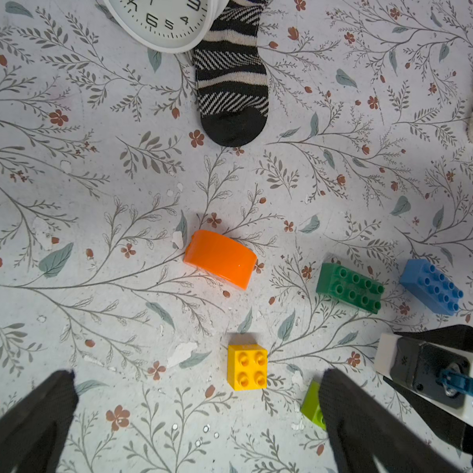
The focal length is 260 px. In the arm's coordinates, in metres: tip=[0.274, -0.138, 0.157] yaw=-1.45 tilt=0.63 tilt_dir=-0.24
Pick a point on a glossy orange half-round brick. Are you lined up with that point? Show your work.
Glossy orange half-round brick: pixel (216, 253)
Going straight down, the gripper lands at: (163, 313)
Gap right in the picture ~ 0.040 m
Gap up in the picture ~ 0.050 m
Picture right, in the arm's axes = (cos(yaw), sin(yaw)) = (cos(-1.45), sin(-1.45)) = (0.121, -0.993)
Picture up, in the arm's axes = (-sin(yaw), cos(yaw)) = (0.993, 0.121)
Move = gap right * picture right + gap up * picture up = 0.040 * (0.121, -0.993) + 0.050 * (0.993, 0.121) = (0.054, -0.034) m
Goal = tip + move = (0.274, -0.138) + (0.054, -0.034) = (0.328, -0.172) m
Distance to move = sqrt(0.054**2 + (-0.034)**2) = 0.064 m
Lined up (within 0.02 m)? 0.064 >= 0.02, so no
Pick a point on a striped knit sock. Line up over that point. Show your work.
Striped knit sock: pixel (231, 76)
Going straight down, the gripper lands at: (163, 313)
Gap right in the picture ~ 0.065 m
Gap up in the picture ~ 0.220 m
Picture right, in the arm's axes = (cos(yaw), sin(yaw)) = (cos(-1.45), sin(-1.45)) = (0.121, -0.993)
Picture up, in the arm's axes = (-sin(yaw), cos(yaw)) = (0.993, 0.121)
Move = gap right * picture right + gap up * picture up = 0.065 * (0.121, -0.993) + 0.220 * (0.993, 0.121) = (0.226, -0.038) m
Goal = tip + move = (0.274, -0.138) + (0.226, -0.038) = (0.500, -0.176) m
Distance to move = sqrt(0.226**2 + (-0.038)**2) = 0.229 m
Lined up before moving (within 0.02 m)? 0.229 >= 0.02, so no
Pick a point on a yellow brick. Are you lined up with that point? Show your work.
Yellow brick: pixel (247, 357)
Going straight down, the gripper lands at: (163, 313)
Gap right in the picture ~ 0.072 m
Gap up in the picture ~ -0.036 m
Picture right, in the arm's axes = (cos(yaw), sin(yaw)) = (cos(-1.45), sin(-1.45)) = (0.121, -0.993)
Picture up, in the arm's axes = (-sin(yaw), cos(yaw)) = (0.993, 0.121)
Move = gap right * picture right + gap up * picture up = 0.072 * (0.121, -0.993) + (-0.036) * (0.993, 0.121) = (-0.027, -0.076) m
Goal = tip + move = (0.274, -0.138) + (-0.027, -0.076) = (0.247, -0.214) m
Distance to move = sqrt((-0.027)**2 + (-0.076)**2) = 0.081 m
Lined up (within 0.02 m)? 0.081 >= 0.02, so no
